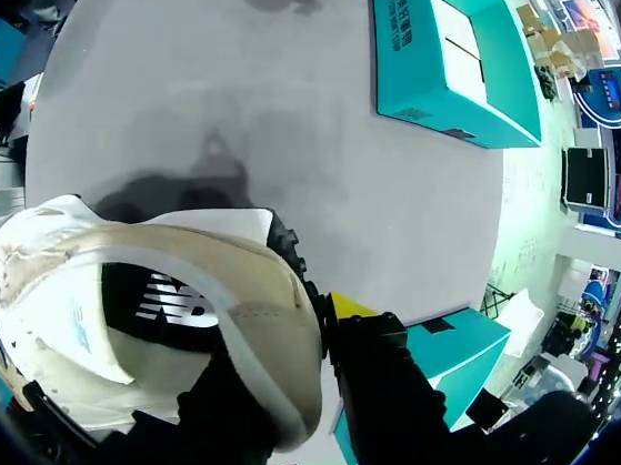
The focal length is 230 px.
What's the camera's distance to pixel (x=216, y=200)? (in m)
~0.270 meters
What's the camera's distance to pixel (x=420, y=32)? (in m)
~0.176 meters
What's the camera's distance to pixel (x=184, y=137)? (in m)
~0.242 meters
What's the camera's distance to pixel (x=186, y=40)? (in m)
~0.205 meters
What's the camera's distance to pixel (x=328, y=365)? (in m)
~0.370 meters
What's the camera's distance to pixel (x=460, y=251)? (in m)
~0.399 meters
